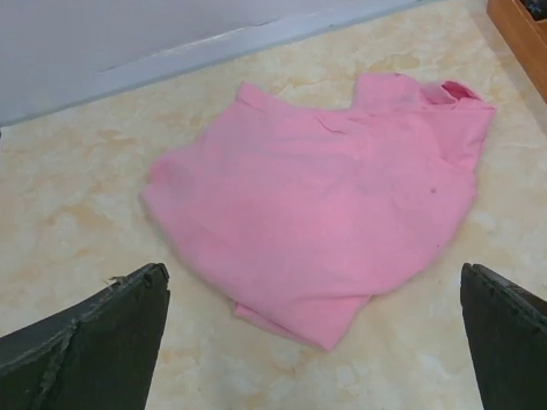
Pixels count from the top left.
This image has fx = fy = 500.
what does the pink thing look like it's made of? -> soft fabric
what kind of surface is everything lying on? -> a cream, marbled tile-like surface
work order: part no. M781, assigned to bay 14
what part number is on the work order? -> the part number on the work order is M781.
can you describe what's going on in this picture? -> a pink cloth is spread out a bit crumpled on a cream, marbled surface. two dark gripper fingers come in from the lower left and lower right, and there's a pale wall-like edge along the top left. part of a brown object pokes in at the top right corner.
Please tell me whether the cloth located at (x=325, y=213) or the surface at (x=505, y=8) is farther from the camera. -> The surface at (x=505, y=8) is farther.
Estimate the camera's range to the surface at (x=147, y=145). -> About 55 cm.
